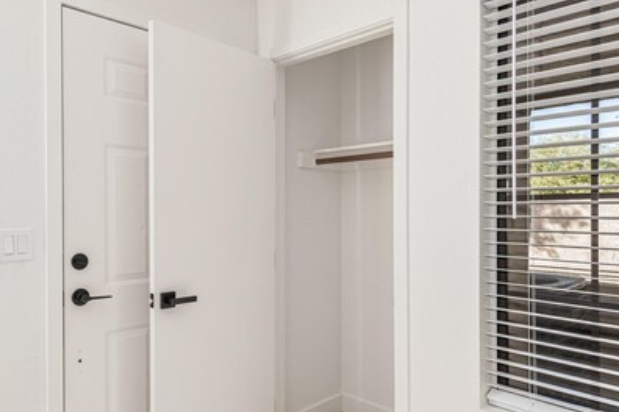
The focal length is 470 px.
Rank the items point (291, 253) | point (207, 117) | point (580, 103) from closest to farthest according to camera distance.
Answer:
point (580, 103)
point (207, 117)
point (291, 253)

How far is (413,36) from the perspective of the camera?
6.54ft

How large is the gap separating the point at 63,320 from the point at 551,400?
71.4 inches

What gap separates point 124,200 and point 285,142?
1.05 metres

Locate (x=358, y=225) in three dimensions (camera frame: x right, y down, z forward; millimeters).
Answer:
(297, 124, 3094)

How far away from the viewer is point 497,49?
187 centimetres

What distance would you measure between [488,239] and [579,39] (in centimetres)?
73

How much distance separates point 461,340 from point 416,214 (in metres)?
0.51

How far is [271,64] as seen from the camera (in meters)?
2.44

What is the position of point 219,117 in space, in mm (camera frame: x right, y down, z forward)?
(-421, -407, 2148)

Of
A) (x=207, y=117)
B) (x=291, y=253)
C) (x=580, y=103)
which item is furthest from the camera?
(x=291, y=253)

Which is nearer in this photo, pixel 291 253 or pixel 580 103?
pixel 580 103

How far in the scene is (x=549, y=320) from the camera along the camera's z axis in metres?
1.80

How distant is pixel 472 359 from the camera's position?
6.07ft

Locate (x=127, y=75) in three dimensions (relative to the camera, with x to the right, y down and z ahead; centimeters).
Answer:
(-80, -57, 199)

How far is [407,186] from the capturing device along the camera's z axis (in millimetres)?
2022

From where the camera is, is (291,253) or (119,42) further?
(291,253)

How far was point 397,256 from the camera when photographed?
2.05 meters

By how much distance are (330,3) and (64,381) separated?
6.67 ft

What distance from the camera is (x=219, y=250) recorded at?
2.16 metres

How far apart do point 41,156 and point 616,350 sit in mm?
2114

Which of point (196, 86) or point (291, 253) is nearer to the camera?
point (196, 86)

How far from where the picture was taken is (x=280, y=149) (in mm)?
2609
